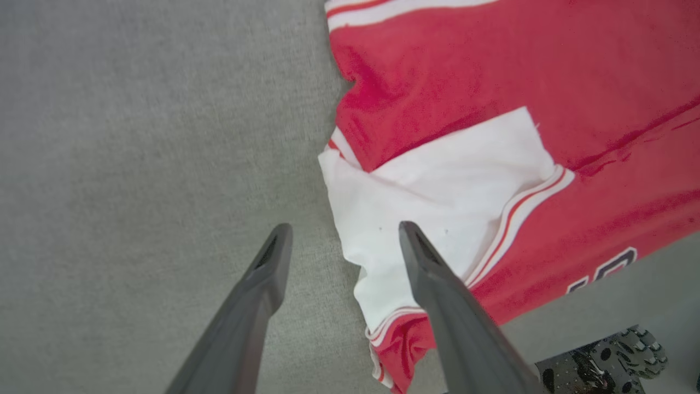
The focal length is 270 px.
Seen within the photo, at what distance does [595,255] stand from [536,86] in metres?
0.129

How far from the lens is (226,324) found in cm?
6.4

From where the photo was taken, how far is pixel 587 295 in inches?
7.82

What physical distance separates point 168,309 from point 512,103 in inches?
9.83

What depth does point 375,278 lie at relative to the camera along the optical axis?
6.02 inches

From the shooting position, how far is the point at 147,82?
14.8 cm

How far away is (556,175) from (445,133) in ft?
0.263

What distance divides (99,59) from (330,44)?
0.134 metres

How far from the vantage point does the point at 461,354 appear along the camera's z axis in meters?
0.060

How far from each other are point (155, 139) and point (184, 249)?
0.218 ft

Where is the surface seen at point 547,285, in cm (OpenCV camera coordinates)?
(14.0, 6.7, 18.6)

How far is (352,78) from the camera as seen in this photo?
0.148 m

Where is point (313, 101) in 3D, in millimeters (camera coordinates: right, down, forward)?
(-21, -51, 153)

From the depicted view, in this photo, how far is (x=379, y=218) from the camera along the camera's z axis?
0.150m

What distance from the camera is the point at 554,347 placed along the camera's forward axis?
20.9 cm

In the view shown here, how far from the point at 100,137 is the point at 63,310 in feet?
0.381

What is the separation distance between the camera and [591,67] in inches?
6.38

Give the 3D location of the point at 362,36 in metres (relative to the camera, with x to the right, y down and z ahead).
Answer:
(0.007, -0.082, 0.141)
